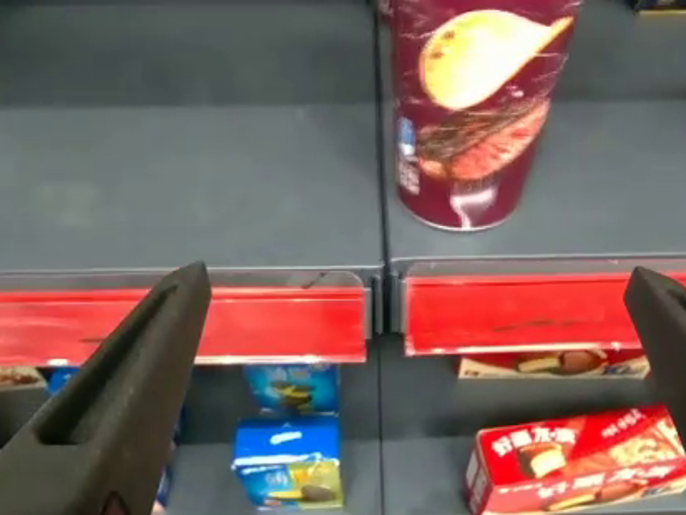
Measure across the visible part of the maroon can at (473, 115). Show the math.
Real span ≈ 6.2 cm
Edges: (396, 115), (547, 115)
Span in the image = 547 - 396 = 151 px
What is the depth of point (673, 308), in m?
0.11
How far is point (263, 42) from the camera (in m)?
0.38
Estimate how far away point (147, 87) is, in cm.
34.6
